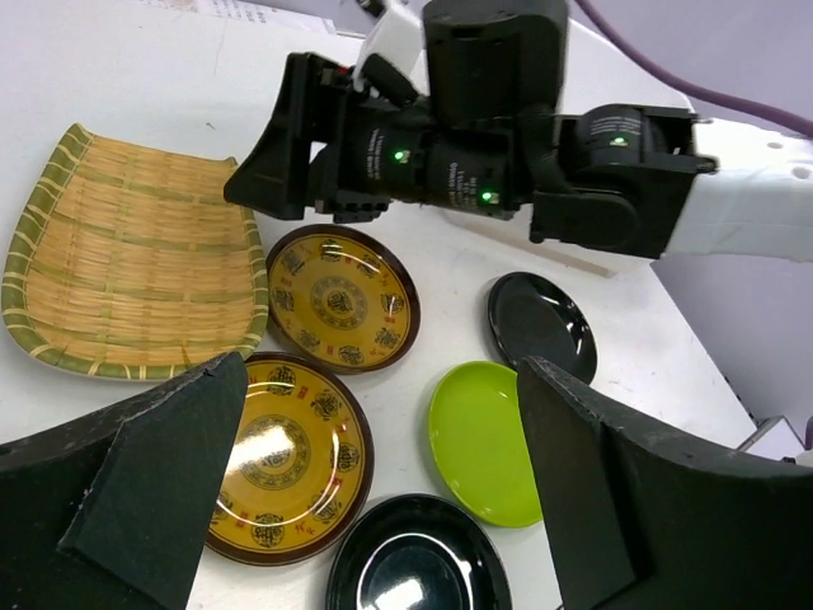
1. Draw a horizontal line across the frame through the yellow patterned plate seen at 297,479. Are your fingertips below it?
No.
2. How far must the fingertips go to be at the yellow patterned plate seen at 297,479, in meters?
Distance is 0.25 meters.
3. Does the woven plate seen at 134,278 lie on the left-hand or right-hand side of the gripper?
For the woven plate seen at 134,278, it's left.
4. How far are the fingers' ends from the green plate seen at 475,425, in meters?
Approximately 0.33 meters.
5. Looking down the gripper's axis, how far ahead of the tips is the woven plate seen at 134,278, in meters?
I'd say 0.17 meters.
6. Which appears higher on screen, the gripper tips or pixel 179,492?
The gripper tips are higher in the photo.
